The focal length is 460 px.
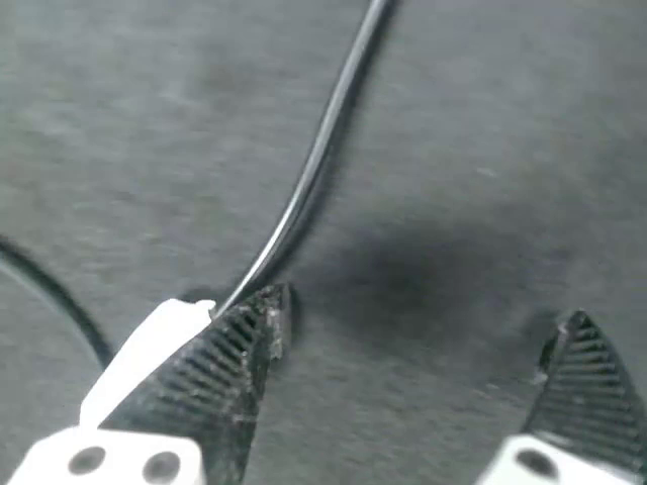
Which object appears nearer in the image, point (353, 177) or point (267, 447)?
point (353, 177)

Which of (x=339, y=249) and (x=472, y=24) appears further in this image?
(x=339, y=249)

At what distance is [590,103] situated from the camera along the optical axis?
10.3 centimetres

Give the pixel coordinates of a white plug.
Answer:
[153, 345]

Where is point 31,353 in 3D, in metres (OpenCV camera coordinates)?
(-0.089, 0.036, 0.143)

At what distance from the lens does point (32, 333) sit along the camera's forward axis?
140mm

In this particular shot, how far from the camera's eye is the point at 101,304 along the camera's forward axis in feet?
0.44

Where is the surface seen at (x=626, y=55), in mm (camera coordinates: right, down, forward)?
(66, -39, 98)

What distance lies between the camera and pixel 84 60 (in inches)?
4.02

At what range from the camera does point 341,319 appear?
0.13 m

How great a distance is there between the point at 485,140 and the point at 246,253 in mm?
67

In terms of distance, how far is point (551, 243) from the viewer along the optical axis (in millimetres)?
120

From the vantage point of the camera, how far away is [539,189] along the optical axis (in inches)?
4.46

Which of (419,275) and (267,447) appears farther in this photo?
(267,447)

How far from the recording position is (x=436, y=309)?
0.429 feet

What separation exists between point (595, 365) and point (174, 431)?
0.273 ft

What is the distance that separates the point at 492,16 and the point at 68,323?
0.452ft

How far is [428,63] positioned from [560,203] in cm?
4.9
